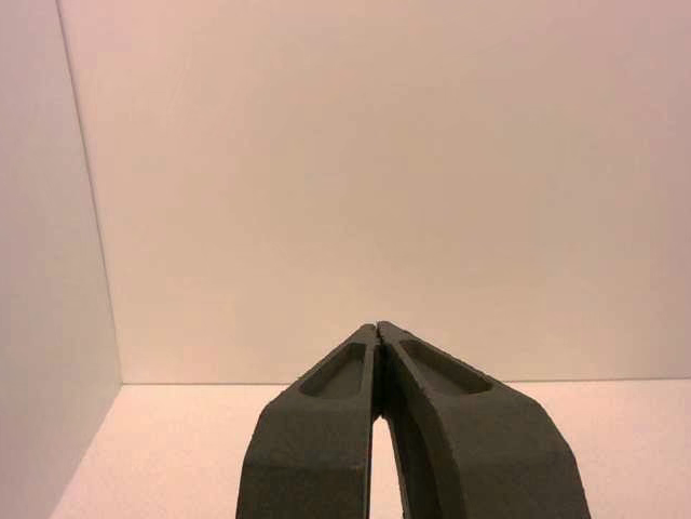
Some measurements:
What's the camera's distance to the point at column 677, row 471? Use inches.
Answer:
20.2 inches
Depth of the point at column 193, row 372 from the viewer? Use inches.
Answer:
25.9 inches
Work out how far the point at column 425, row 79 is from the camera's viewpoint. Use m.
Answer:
0.509 metres
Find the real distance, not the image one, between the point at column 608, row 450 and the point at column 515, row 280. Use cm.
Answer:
22.4 centimetres
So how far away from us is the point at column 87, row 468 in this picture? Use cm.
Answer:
52.4 centimetres
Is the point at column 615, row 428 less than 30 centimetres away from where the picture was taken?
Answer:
no
